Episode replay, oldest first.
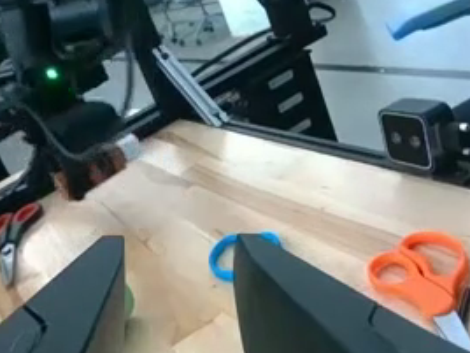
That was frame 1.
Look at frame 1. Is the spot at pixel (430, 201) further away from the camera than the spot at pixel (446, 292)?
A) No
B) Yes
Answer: B
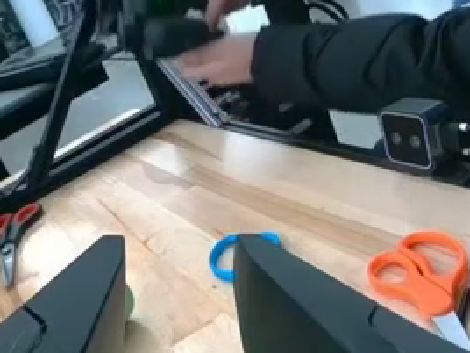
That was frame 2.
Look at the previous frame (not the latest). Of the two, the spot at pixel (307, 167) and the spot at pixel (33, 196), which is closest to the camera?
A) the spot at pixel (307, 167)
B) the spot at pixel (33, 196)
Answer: A
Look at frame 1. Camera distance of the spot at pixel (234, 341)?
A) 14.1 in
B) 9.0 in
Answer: A
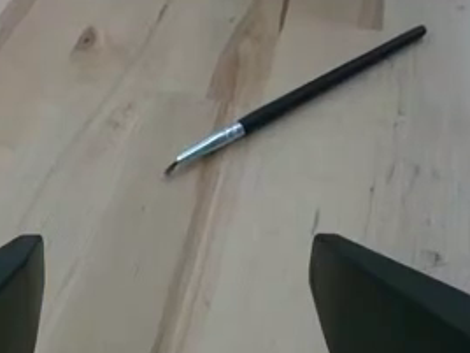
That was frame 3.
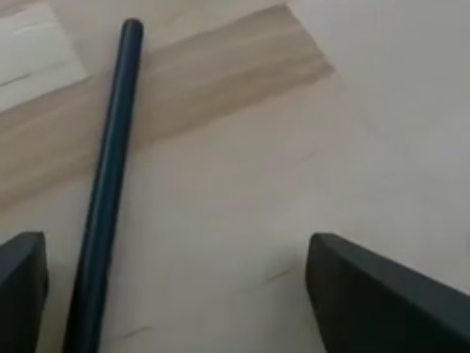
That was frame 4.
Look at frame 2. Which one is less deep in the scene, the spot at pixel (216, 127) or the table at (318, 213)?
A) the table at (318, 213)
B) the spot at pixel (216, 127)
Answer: A
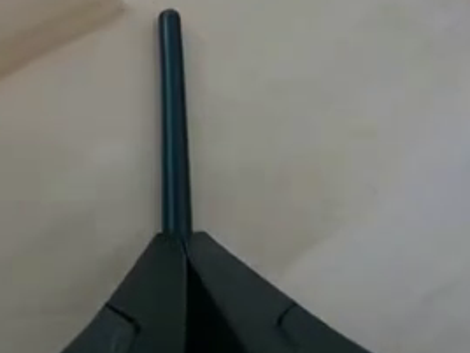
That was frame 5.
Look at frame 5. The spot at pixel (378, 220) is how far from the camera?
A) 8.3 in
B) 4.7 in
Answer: B
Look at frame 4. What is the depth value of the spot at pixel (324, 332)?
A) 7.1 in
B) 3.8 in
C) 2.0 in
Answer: B
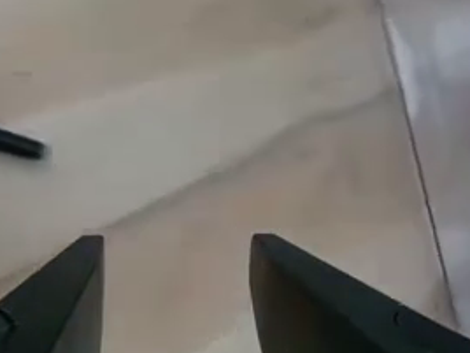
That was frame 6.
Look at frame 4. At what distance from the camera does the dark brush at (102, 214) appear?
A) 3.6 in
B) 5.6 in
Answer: A
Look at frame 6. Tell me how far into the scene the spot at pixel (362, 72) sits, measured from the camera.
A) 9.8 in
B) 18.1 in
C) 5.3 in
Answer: A
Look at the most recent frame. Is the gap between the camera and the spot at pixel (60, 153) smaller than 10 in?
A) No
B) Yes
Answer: B
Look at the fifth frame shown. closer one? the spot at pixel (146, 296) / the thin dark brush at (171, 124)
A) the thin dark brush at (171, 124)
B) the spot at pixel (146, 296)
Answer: B
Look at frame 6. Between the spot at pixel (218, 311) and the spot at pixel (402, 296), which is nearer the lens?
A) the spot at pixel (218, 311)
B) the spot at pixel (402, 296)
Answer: A
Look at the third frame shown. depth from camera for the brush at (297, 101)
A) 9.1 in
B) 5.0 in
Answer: A
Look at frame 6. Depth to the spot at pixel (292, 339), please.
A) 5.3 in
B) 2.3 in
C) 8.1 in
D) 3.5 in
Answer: D
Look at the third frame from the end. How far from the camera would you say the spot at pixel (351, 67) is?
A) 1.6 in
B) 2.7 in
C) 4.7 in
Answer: C
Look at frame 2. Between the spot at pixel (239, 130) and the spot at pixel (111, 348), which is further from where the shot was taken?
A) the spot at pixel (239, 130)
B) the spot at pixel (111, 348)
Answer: A
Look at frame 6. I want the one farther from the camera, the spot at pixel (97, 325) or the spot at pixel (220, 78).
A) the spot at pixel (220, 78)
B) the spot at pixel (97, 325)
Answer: A
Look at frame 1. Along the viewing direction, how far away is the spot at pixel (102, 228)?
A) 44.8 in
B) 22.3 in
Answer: B
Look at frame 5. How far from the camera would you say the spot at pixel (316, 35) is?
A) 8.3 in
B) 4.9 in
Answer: B
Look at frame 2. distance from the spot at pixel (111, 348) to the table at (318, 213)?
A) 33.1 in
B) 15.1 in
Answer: B
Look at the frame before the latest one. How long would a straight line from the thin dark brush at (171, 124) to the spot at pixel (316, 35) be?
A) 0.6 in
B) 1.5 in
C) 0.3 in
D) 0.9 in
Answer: B
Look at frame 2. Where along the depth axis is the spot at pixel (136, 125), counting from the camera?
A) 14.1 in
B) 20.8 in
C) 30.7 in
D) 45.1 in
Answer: C
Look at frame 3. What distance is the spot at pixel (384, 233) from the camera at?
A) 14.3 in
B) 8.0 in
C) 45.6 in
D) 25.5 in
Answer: B
